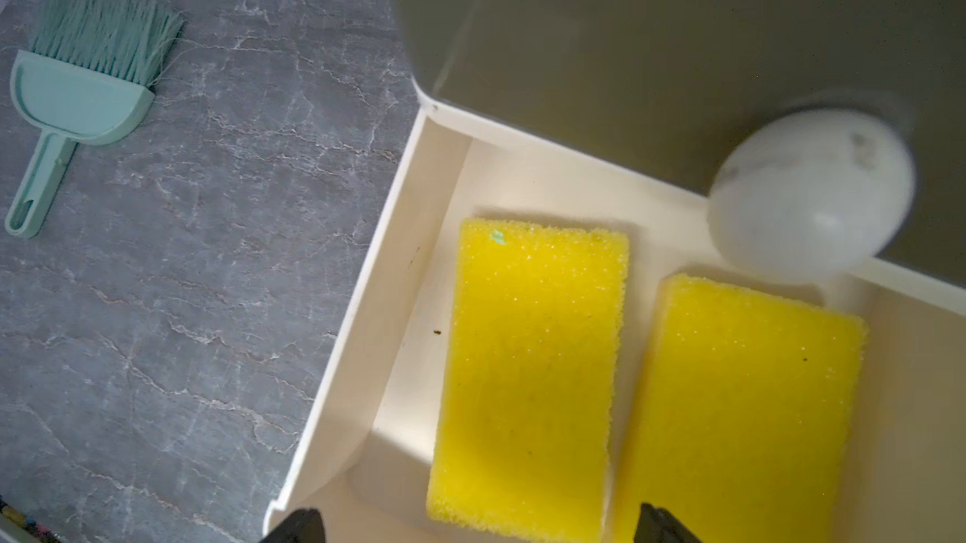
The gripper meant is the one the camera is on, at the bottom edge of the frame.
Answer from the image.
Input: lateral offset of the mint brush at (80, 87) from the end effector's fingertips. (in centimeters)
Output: I'd say 31cm left.
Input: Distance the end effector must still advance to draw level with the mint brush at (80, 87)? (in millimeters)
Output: Estimated 269mm.
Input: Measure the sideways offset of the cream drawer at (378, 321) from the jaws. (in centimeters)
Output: It comes to 4cm left.
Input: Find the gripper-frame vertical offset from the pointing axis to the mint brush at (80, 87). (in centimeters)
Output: Move the gripper 11cm up.
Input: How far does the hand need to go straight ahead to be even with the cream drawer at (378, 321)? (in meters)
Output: Looks like 0.06m.
